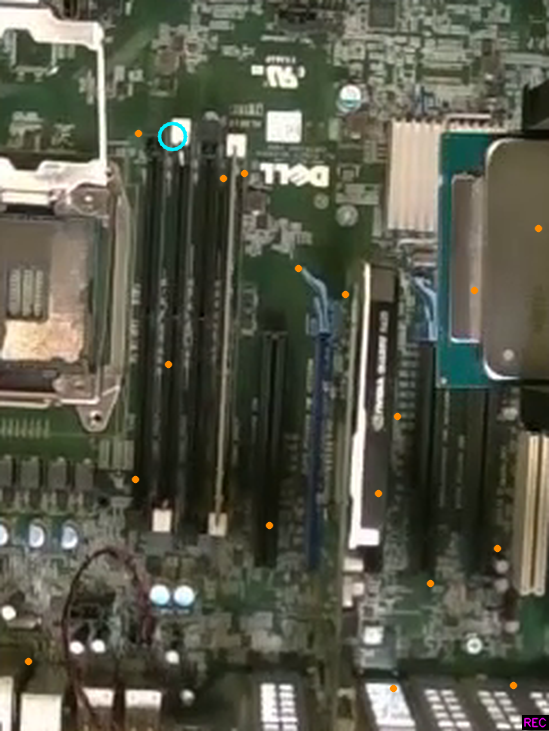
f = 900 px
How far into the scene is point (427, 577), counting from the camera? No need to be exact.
35 cm

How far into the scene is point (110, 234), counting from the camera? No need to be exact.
34 cm

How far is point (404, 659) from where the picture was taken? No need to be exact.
36 cm

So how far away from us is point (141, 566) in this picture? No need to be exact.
35 cm

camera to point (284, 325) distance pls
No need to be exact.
35 cm

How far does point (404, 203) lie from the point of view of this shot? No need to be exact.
34 cm

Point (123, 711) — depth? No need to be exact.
34 cm

